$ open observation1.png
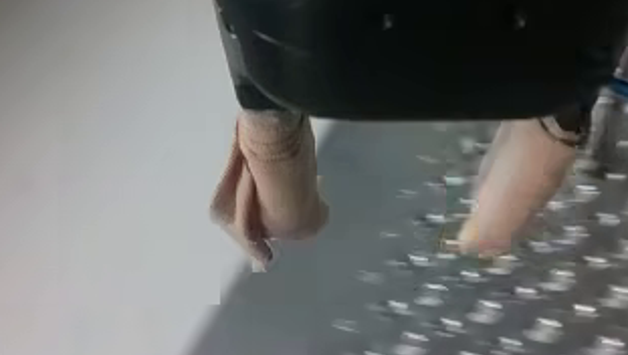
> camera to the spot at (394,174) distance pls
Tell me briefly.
Looks like 25.5cm.
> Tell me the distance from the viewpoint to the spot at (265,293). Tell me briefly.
Depth: 23.0cm.
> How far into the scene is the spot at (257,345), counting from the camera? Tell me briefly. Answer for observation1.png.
It's about 21.7cm away.
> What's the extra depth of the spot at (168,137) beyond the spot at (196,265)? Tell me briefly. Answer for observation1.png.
The spot at (168,137) sits 4.8cm further back.
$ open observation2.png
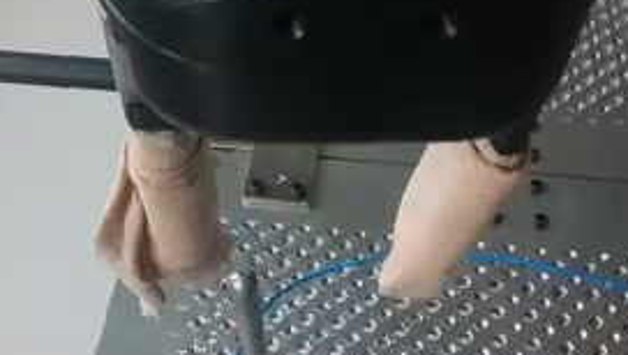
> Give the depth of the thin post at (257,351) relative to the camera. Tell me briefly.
I'd say 34.6cm.
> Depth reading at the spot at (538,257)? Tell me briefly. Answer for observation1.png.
Around 22.0cm.
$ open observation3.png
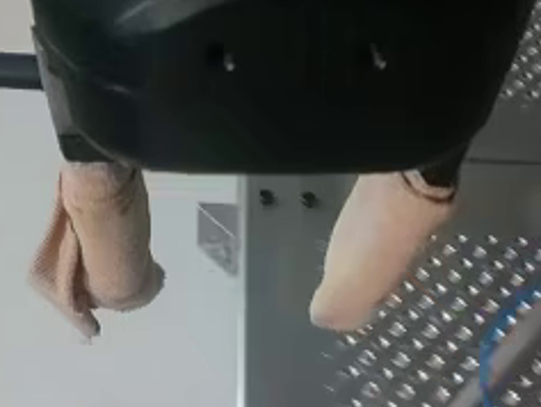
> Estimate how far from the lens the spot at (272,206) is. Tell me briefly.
Roughly 48.1cm.
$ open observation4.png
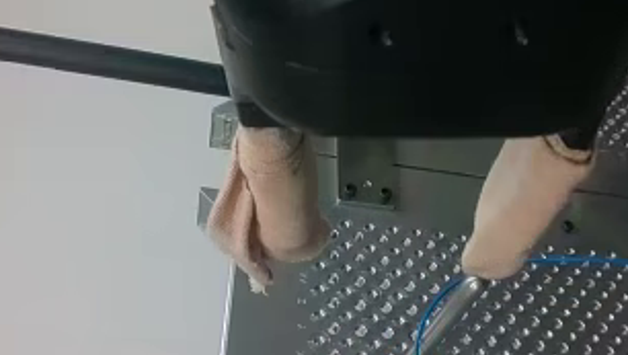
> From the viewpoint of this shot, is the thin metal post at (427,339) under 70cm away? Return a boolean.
True
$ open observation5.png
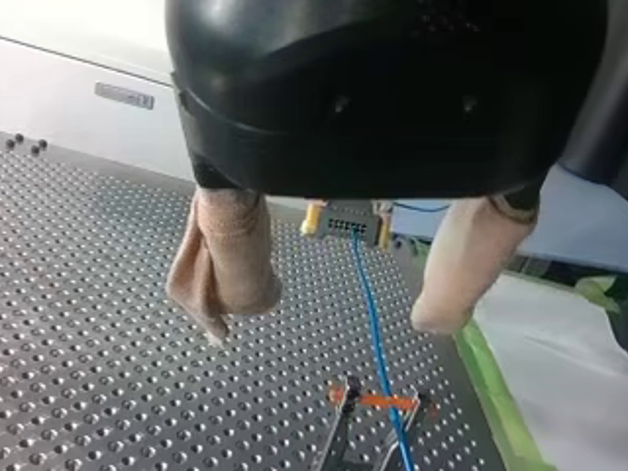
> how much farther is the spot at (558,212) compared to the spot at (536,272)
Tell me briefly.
That's about 15.2cm.
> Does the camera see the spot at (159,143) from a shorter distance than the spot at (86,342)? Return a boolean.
False
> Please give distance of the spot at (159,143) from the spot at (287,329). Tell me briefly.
Around 77.9cm.
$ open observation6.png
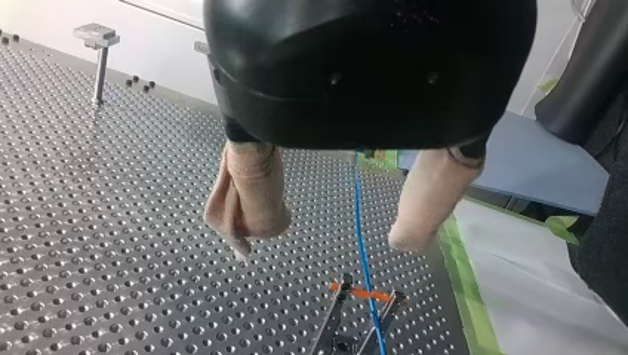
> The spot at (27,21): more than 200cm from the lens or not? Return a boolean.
False
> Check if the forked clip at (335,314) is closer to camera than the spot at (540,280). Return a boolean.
True
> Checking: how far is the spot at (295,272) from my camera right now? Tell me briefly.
About 48.7cm from the camera.
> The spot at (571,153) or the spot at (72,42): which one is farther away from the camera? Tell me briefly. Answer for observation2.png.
That would be the spot at (72,42).
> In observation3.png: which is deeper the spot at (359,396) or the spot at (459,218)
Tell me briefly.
The spot at (459,218), by depth.
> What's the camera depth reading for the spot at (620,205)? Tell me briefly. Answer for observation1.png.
The depth is 22.7cm.
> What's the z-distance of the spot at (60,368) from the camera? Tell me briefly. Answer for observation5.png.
Estimated at 42.1cm.
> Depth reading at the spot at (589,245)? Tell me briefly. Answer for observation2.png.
I'd say 48.9cm.
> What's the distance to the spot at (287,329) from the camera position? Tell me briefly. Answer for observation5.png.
The camera is 56.0cm from the spot at (287,329).
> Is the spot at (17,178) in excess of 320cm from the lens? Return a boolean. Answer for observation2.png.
False
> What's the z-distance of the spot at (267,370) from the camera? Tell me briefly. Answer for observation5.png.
The depth is 48.9cm.
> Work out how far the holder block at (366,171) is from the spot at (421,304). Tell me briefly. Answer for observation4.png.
I get 12.6cm.
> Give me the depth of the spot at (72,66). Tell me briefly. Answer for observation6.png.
Approximately 77.1cm.
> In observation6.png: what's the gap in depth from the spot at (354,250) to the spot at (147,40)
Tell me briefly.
The spot at (147,40) is farther by 60.9cm.
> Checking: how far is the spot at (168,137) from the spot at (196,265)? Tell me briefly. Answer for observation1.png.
Best guess: 7.4cm.
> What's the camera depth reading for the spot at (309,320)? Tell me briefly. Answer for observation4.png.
Depth: 44.1cm.
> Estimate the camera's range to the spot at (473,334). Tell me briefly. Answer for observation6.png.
It's roughly 49.9cm from the lens.
